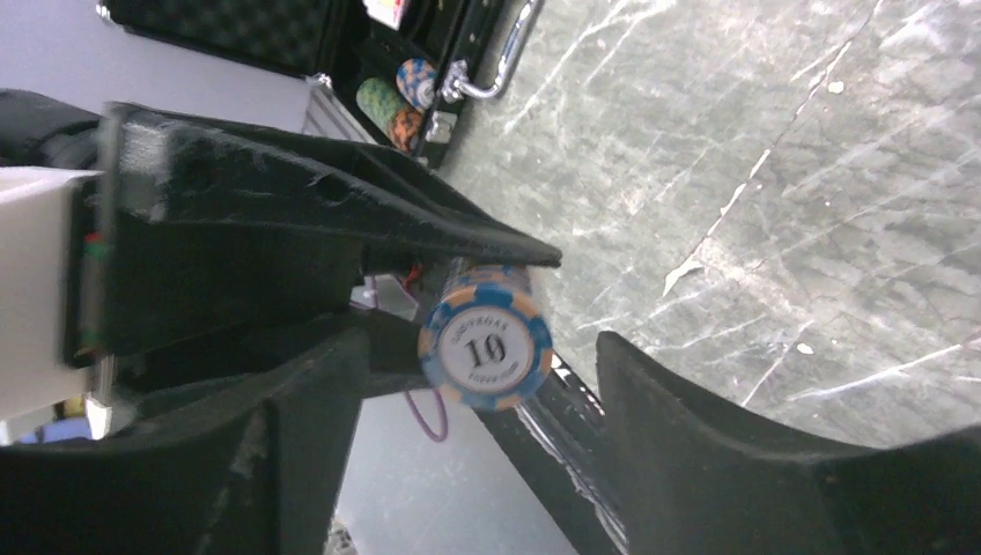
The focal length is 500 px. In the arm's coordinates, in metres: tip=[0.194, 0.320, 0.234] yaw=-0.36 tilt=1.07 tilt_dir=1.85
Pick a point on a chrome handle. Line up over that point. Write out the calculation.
Chrome handle: pixel (461, 87)
Going straight down, the gripper lands at: (480, 338)
Gap right in the picture ~ -0.233 m
Gap up in the picture ~ 0.155 m
Picture right, in the arm's axes = (cos(yaw), sin(yaw)) = (cos(-0.36), sin(-0.36)) = (0.936, -0.352)
Picture up, in the arm's axes = (-sin(yaw), cos(yaw)) = (0.352, 0.936)
Move = gap right * picture right + gap up * picture up = -0.233 * (0.936, -0.352) + 0.155 * (0.352, 0.936) = (-0.164, 0.227) m
Goal = tip + move = (0.194, 0.320) + (-0.164, 0.227) = (0.030, 0.547) m
Length of the move = sqrt((-0.164)**2 + 0.227**2) = 0.280 m
Lined up already (within 0.02 m)? 0.280 >= 0.02, so no
